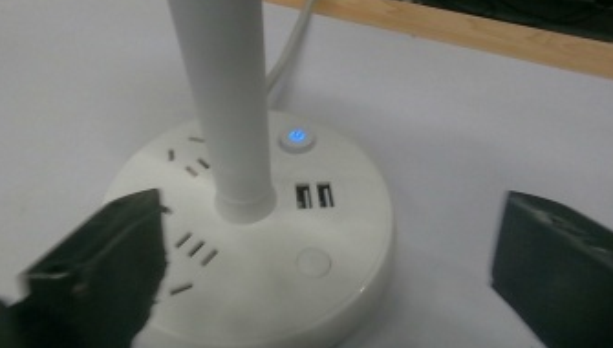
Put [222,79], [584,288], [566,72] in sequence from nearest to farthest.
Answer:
[584,288], [222,79], [566,72]

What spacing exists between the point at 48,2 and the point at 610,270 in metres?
0.408

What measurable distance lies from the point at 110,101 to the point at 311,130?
5.48 inches

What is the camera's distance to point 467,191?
0.676ft

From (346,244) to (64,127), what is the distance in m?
0.182

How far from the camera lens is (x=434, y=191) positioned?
0.672 feet

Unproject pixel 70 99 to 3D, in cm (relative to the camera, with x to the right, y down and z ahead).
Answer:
(-14.7, -4.6, 24.3)

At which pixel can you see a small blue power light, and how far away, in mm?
(295,138), 179 mm

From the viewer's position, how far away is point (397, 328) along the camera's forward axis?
0.154 meters

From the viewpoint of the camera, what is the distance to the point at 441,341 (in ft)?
0.498

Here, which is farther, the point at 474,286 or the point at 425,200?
the point at 425,200

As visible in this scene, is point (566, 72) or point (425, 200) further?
point (566, 72)

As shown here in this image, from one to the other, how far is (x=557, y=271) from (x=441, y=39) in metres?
0.290

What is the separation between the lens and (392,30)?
0.332 metres

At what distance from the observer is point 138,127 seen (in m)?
0.227

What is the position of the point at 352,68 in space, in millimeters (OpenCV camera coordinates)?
(31, -72, 276)

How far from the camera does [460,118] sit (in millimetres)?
245

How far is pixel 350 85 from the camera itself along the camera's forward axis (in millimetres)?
263
